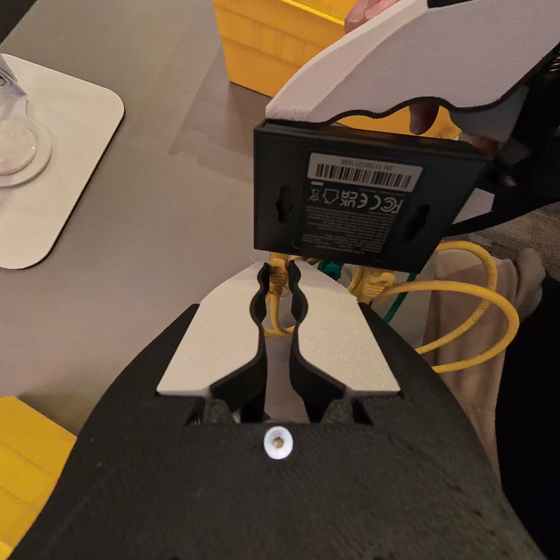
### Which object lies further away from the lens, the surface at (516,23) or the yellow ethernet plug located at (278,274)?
yellow ethernet plug located at (278,274)

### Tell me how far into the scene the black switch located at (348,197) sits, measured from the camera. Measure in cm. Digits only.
9.5

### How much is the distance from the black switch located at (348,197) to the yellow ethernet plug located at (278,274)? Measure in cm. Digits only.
5.7

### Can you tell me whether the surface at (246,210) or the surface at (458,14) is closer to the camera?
surface at (458,14)

